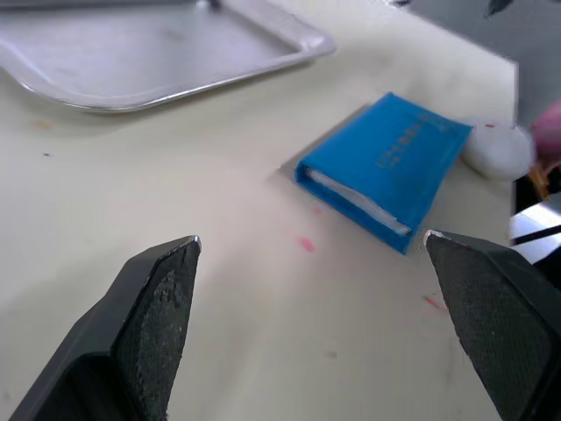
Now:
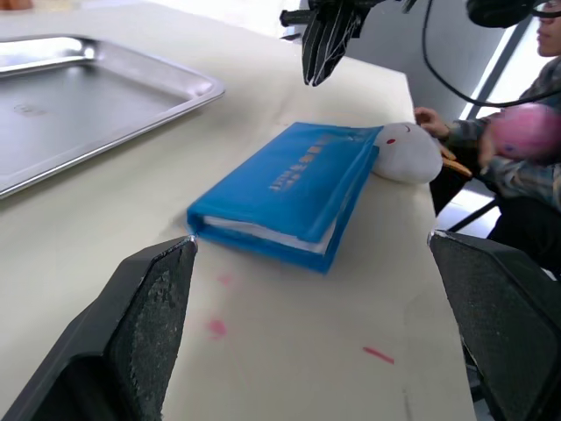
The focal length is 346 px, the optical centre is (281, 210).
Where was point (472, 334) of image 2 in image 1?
on the gripper
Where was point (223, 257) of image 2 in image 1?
[313, 195]
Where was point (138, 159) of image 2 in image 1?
[252, 96]
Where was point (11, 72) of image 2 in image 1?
out of view
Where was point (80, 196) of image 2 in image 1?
[206, 117]
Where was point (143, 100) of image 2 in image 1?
[259, 43]
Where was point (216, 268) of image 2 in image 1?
[306, 203]
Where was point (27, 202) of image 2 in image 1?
[167, 113]
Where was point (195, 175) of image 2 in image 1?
[298, 122]
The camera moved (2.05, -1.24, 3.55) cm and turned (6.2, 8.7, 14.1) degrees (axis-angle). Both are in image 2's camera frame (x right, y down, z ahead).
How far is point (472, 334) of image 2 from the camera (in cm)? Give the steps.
Match in image 1: it moves with the camera, so can't triangulate
Depth: about 8.2 cm
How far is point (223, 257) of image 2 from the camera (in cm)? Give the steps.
Match in image 1: (313, 195)
Lens distortion: small
With the camera's turn undone = (313, 195) rotated by (-6.2, -8.7, -14.1) degrees = (261, 231)
Disparity in x = 261 - 223 = 38 px
Pixels from centre = 261 - 281 = -20 px
Depth = (focal length * move right - pixels from centre * move ahead) / disparity = (346 * 2.05 - (-20) * 3.55) / 38 = (709.3 - (-71)) / 38 = 780.3 / 38 = 20.5 cm
